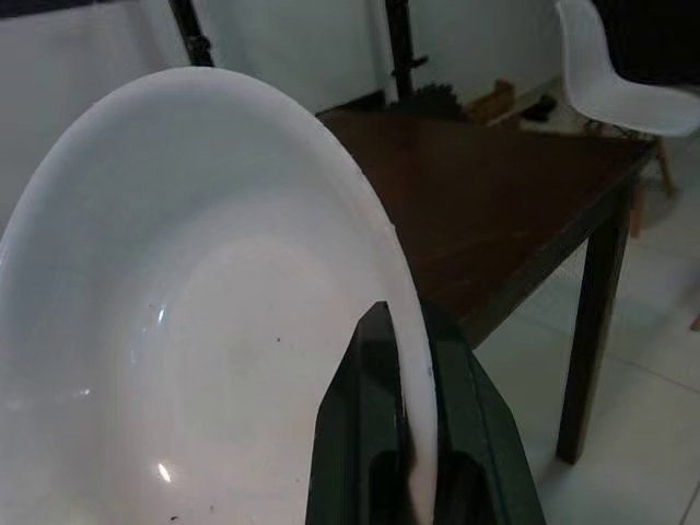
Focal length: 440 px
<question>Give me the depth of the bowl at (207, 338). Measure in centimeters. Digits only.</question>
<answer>13.8</answer>
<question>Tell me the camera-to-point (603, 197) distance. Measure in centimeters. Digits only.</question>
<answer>42.8</answer>
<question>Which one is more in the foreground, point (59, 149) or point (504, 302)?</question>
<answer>point (59, 149)</answer>
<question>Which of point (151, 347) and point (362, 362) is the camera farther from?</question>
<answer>point (151, 347)</answer>
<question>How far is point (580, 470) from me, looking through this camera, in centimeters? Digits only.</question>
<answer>87.4</answer>
